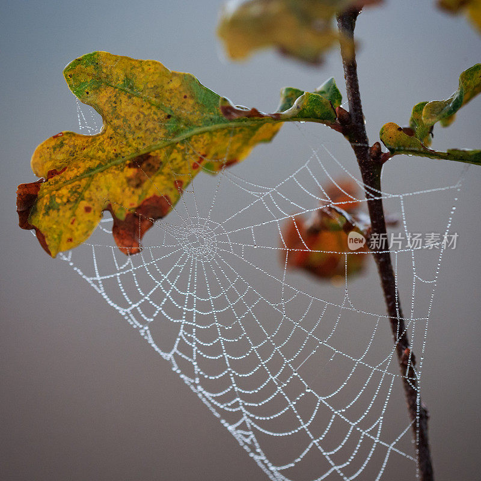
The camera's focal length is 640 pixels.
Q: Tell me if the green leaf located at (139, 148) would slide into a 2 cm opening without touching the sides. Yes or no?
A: no
